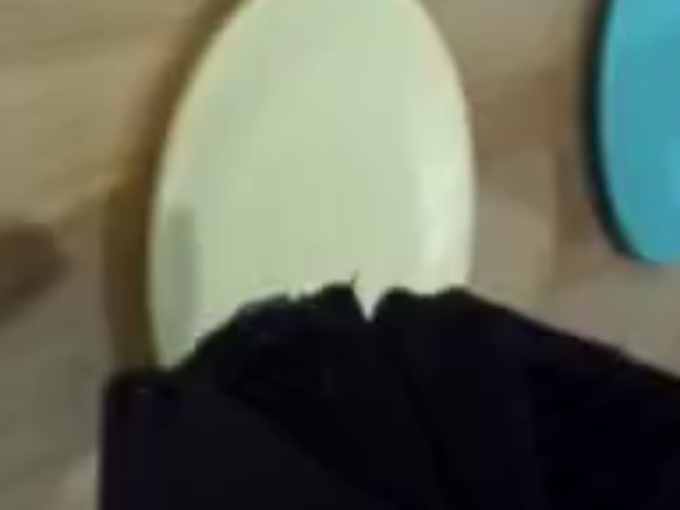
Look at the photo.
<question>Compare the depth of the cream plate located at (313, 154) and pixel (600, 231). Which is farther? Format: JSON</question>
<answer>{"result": "pixel (600, 231)"}</answer>
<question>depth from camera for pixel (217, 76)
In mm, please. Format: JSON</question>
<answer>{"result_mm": 242}</answer>
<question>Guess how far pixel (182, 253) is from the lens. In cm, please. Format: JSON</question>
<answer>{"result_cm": 24}</answer>
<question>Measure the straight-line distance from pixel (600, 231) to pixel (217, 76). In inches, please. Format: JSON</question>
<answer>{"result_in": 8}</answer>
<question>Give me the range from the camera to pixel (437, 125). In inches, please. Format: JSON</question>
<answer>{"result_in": 12}</answer>
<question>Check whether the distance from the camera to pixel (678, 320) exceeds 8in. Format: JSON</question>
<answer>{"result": true}</answer>
